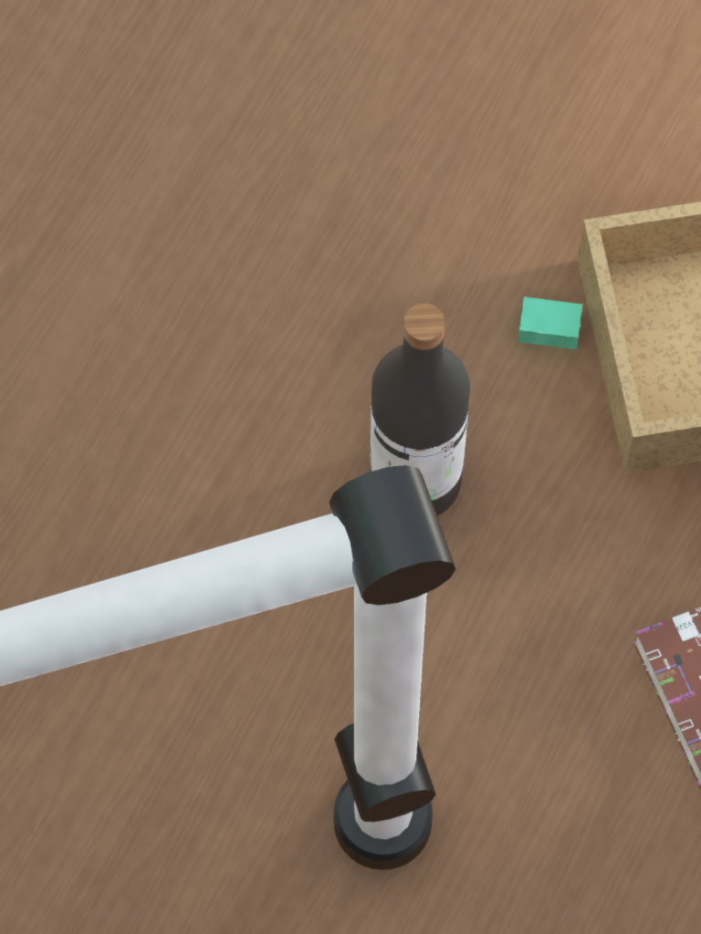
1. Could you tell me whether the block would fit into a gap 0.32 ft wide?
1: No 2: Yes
2: Yes
